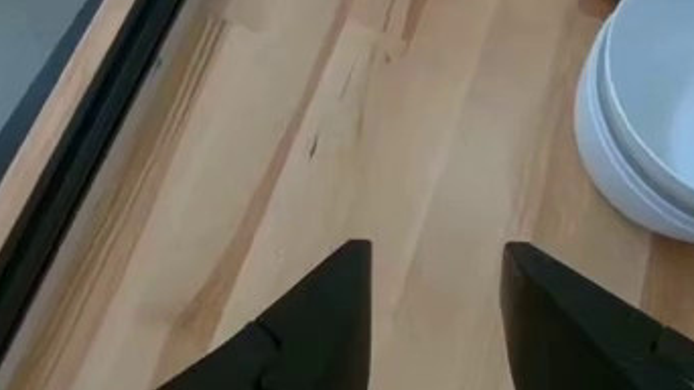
Tell me how far into the scene point (325, 47) sits, measured from the camera. [millimetres]
Answer:
around 408 mm
Looking at this photo, what's the depth of point (163, 147) (millimetres)?
Answer:
around 385 mm
how much deeper in the frame is point (244, 303) than point (668, 358)
[millimetres]
Answer:
around 299 mm
Tell me how far into the scene point (583, 98) sits, measured from the camera. [millimetres]
Answer:
around 372 mm
For this image, determine the depth of point (57, 1). [millimetres]
Answer:
around 1383 mm
What depth would a depth sensor at the camera report for point (636, 165) (millimetres)?
Answer:
around 336 mm
Work out how far point (244, 303) is from point (668, 358). [millimetres]
Answer:
around 315 mm
how far is point (57, 1) from point (583, 98) in real life
[millimetres]
Answer:
around 1300 mm
